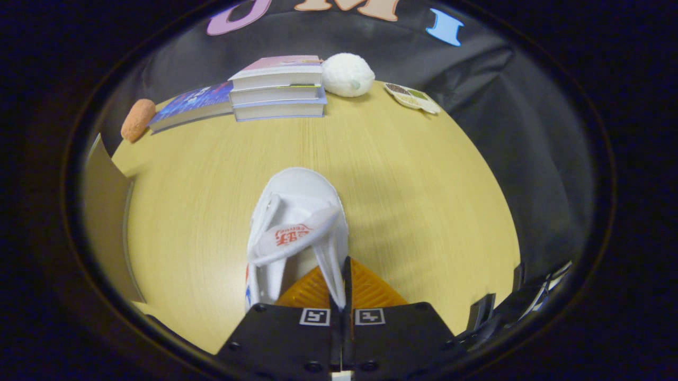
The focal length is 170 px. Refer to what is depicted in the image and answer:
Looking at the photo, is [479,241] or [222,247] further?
[479,241]

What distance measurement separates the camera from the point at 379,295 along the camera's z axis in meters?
0.09

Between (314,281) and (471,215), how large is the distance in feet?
0.94

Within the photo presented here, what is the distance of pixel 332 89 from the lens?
31.8cm

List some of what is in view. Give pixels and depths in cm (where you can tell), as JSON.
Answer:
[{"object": "white fluffy ball", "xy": [347, 73], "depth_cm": 27.2}, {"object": "blue book", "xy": [194, 102]}, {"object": "white shoe", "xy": [296, 211]}, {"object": "small dish", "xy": [411, 98], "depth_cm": 39.5}, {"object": "wooden table", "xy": [424, 201], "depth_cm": 24.0}, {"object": "tan flat panel", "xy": [106, 211]}]

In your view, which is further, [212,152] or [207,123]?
[207,123]

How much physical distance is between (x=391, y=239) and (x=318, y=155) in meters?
0.17

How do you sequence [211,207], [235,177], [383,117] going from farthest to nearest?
[383,117]
[235,177]
[211,207]

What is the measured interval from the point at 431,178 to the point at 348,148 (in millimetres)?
153

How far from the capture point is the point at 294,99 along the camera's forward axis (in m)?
0.25

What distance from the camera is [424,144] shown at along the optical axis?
0.32 meters

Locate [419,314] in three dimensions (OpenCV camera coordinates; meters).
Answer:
(0.038, 0.066, 0.061)

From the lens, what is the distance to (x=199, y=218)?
158 mm

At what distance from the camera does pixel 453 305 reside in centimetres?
16.2

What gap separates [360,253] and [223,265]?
15.7 cm

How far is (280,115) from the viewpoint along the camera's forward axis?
27.5 centimetres

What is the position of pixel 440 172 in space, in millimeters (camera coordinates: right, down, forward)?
(179, -53, 282)

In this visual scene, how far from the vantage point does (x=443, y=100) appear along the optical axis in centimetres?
56.9
